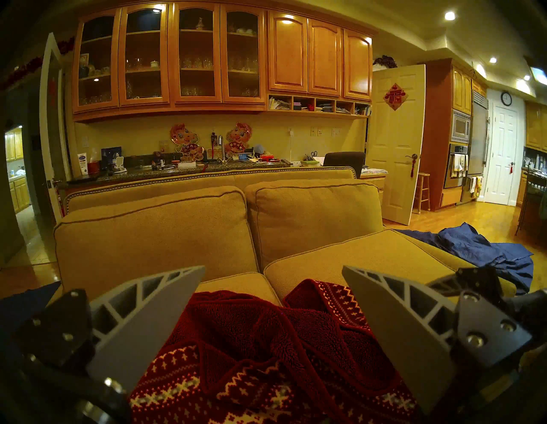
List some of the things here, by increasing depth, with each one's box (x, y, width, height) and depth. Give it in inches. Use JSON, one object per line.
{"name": "beige sofa", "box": [54, 168, 419, 137], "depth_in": 29.8}
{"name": "wooden cabinet", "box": [118, 3, 51, 104], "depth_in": 57.2}
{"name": "wooden cabinet", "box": [168, 2, 54, 101], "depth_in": 59.6}
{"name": "wooden cabinet", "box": [220, 4, 47, 100], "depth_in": 65.8}
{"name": "black office chair", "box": [323, 152, 42, 27], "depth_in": 67.0}
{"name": "wooden cabinet", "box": [268, 11, 40, 82], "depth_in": 70.2}
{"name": "wooden cabinet", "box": [308, 19, 34, 77], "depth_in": 76.5}
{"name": "wooden cabinet", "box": [343, 29, 29, 71], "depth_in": 83.8}
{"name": "white door", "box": [365, 65, 60, 160], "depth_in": 98.2}
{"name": "wooden cabinet", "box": [452, 66, 20, 49], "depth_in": 100.2}
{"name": "microwave", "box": [451, 109, 20, 34], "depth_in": 106.8}
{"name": "wooden stool", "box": [415, 172, 15, 42], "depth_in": 112.9}

